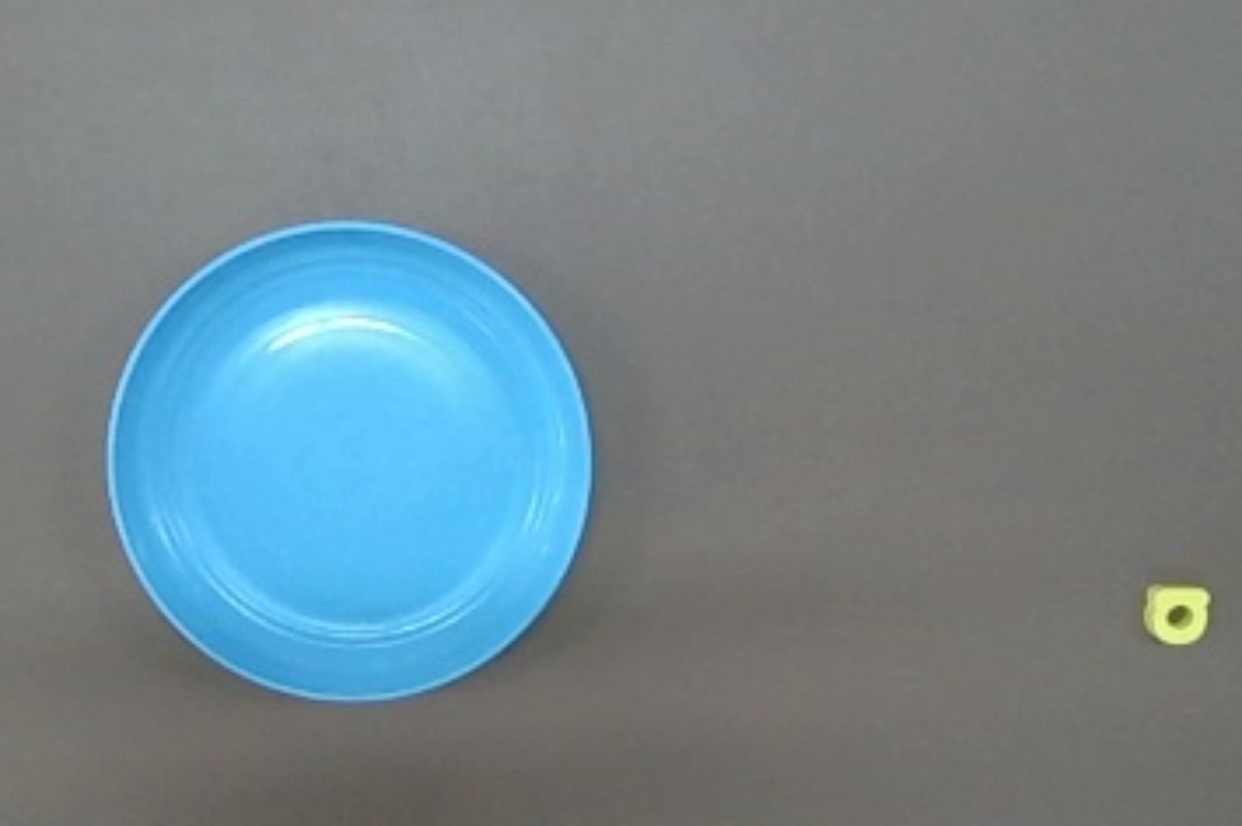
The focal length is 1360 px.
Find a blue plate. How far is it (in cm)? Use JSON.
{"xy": [351, 421], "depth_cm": 57.0}
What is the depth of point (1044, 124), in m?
0.558
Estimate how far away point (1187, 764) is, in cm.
60.1
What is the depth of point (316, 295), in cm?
56.2
